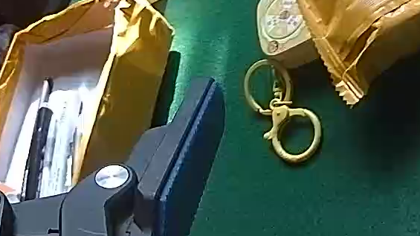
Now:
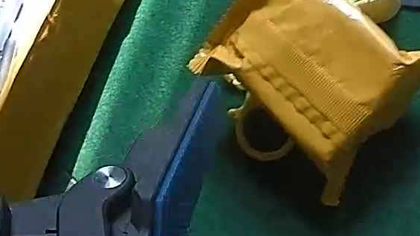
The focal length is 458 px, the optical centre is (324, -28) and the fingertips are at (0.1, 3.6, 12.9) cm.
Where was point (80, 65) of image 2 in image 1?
[137, 130]
